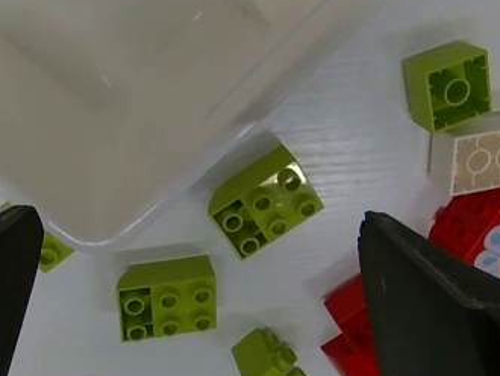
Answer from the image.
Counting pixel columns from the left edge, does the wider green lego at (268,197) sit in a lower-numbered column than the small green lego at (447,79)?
Yes

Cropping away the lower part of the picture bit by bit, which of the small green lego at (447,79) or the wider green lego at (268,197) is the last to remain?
The small green lego

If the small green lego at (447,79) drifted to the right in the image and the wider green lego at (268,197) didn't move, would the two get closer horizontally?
No

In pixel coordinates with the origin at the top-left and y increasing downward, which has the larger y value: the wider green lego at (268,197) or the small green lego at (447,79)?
The wider green lego

